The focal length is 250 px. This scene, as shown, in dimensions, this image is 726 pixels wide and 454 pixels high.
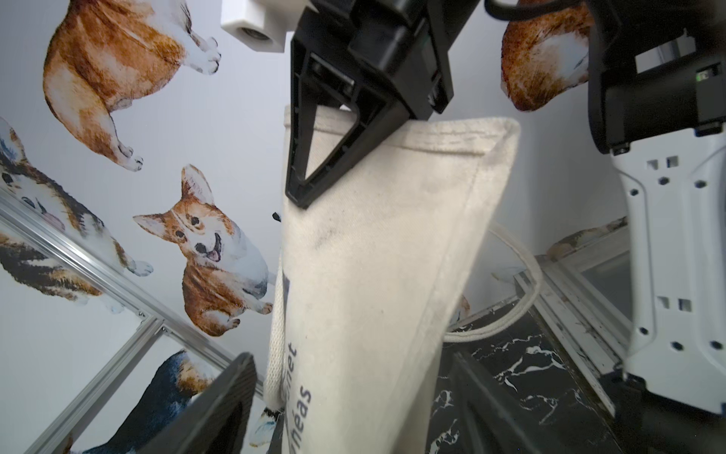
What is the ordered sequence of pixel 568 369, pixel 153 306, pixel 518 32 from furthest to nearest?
pixel 153 306
pixel 568 369
pixel 518 32

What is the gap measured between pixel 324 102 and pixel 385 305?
4.02 inches

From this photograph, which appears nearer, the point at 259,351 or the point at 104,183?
the point at 104,183

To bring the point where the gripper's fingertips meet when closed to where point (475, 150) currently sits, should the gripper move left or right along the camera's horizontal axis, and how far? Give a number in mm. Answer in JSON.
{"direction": "right", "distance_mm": 40}

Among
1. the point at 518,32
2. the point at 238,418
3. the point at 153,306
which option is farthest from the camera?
the point at 153,306

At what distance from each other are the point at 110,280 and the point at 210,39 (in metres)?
0.55

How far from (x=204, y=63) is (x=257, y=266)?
1.196 feet

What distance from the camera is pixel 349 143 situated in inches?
4.80

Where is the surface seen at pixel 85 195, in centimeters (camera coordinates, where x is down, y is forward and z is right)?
(-5.0, 51.7, -55.1)

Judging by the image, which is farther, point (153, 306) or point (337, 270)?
point (153, 306)

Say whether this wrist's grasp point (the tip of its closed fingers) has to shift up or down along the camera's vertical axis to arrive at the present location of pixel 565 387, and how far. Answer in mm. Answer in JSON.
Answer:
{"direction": "down", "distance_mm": 167}

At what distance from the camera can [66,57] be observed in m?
0.41

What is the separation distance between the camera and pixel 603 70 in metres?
0.24

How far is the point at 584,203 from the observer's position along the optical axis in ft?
1.45

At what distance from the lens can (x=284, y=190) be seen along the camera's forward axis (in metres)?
0.15

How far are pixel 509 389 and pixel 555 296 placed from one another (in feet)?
0.56

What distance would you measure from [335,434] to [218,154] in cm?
46.3

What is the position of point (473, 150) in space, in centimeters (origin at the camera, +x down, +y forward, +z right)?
(-2.3, 8.6, 4.0)

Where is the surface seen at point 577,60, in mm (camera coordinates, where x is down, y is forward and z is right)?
(-205, 344, 302)

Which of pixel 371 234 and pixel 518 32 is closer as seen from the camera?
pixel 371 234

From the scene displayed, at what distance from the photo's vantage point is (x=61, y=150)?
0.48 m

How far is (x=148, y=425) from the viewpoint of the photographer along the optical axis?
53.0 centimetres

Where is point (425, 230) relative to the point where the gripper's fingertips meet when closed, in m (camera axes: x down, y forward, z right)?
(-0.047, 0.005, 0.028)

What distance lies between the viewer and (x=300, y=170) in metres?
0.14

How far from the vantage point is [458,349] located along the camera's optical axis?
492 millimetres

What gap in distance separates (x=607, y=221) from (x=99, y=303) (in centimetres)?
104.4

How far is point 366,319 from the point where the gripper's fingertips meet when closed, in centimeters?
2.4
